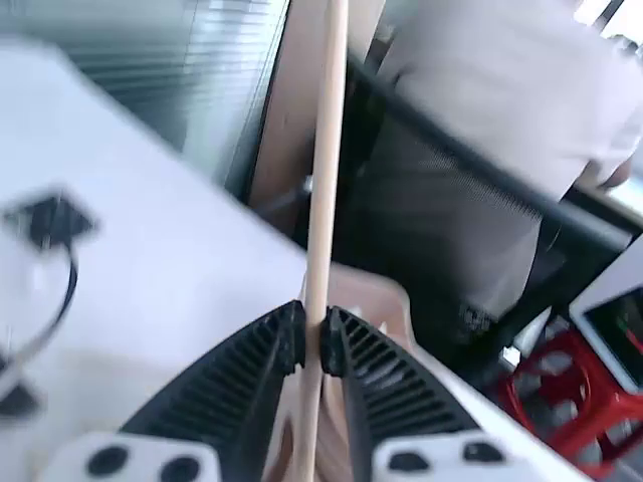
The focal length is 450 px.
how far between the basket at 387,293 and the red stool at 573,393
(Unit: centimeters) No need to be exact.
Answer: 142cm
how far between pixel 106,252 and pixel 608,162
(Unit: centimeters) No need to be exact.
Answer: 72cm
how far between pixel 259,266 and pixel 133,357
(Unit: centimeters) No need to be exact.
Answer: 17cm
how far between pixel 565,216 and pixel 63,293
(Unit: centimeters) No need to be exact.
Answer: 51cm
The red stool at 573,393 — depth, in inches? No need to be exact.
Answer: 57in
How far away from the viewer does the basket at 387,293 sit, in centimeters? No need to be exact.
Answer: 32cm
